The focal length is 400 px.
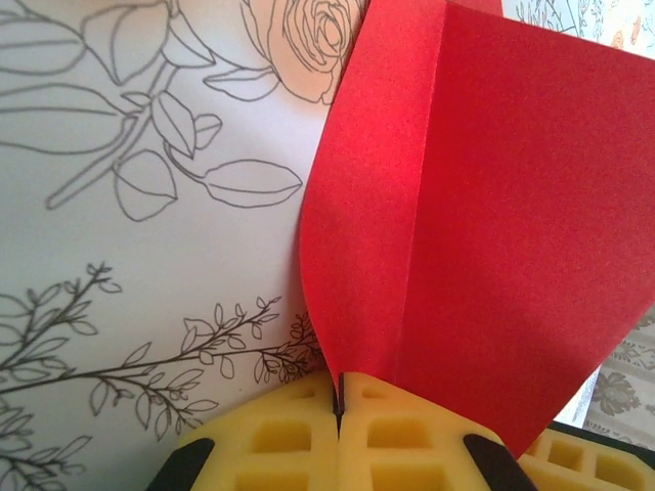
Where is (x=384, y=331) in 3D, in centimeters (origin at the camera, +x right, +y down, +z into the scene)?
(1.4, 2.2, 10.4)

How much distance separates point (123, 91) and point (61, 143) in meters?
0.01

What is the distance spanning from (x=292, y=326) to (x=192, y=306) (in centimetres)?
2.4

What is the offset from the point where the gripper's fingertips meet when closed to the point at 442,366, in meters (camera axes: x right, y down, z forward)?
(0.028, -0.002, 0.012)

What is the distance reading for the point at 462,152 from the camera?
9.7 cm

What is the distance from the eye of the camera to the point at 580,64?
0.08 metres

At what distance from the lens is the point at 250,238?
0.233 feet

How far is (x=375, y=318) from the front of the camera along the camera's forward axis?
3.93 inches

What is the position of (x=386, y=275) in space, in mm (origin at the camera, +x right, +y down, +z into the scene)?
(14, 7, 101)

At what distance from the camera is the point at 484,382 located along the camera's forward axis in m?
0.10

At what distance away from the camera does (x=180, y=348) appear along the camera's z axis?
0.07m

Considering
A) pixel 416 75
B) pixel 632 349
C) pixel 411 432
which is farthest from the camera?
pixel 632 349

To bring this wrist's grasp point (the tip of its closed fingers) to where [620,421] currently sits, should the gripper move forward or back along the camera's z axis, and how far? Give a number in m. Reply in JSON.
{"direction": "forward", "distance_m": 0.514}

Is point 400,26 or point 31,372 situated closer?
point 31,372

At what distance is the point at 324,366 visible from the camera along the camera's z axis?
0.312ft

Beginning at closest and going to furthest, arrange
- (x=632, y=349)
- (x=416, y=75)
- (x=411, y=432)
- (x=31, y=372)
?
(x=31, y=372)
(x=411, y=432)
(x=416, y=75)
(x=632, y=349)

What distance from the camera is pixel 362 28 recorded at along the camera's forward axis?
0.08 m

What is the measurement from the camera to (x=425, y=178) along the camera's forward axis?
0.10 meters

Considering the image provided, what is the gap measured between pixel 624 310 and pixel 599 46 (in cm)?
5.6

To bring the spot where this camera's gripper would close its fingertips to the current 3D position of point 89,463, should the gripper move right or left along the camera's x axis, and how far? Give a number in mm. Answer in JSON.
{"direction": "left", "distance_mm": 38}

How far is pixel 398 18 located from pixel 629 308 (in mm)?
80

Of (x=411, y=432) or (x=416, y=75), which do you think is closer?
(x=411, y=432)

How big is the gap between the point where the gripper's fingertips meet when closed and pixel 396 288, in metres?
0.03

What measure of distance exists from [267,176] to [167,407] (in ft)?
0.14

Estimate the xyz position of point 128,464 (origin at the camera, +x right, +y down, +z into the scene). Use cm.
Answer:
(-3.2, 3.5, 6.3)

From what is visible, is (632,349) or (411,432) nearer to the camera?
(411,432)
